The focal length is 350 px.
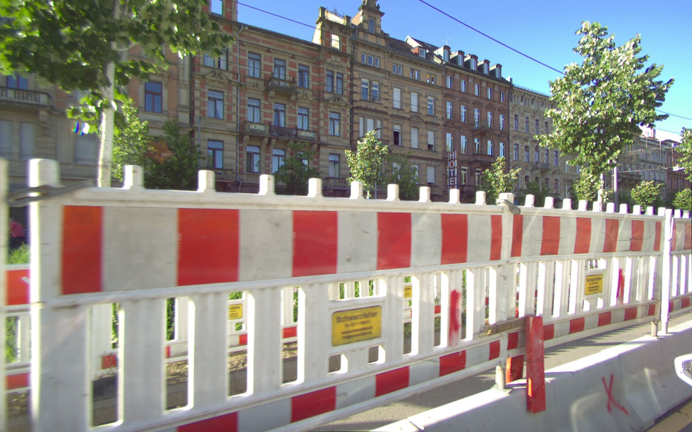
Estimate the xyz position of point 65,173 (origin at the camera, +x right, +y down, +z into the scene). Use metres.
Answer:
(-18.44, -2.83, 23.10)

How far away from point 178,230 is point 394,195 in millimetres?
17107

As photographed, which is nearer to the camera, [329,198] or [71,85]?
[71,85]

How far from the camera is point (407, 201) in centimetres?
3739

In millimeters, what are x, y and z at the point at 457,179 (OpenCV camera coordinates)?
(12658, -4436, 41416)

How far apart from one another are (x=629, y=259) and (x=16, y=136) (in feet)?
99.3

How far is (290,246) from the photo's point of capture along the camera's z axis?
13.8 m

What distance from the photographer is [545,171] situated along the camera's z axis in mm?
48832

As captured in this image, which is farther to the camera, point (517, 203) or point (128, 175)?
point (517, 203)

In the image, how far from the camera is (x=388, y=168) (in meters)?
31.1

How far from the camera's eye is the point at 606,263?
2760 mm

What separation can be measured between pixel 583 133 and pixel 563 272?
7.79m

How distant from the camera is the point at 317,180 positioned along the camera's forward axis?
32075 millimetres

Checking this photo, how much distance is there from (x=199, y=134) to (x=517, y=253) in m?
28.6

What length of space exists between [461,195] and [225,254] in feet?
109

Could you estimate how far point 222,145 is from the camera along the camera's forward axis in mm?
27985

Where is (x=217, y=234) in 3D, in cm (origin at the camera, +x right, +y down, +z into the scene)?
(-1036, 117, 2804)

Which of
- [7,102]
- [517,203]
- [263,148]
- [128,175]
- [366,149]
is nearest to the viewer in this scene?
[128,175]

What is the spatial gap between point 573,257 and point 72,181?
28.9m

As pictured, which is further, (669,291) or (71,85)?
(669,291)

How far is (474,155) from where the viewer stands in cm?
4170

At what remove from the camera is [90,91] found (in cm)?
354

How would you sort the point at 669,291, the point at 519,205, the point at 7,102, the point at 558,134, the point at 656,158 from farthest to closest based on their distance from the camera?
the point at 656,158, the point at 519,205, the point at 7,102, the point at 558,134, the point at 669,291
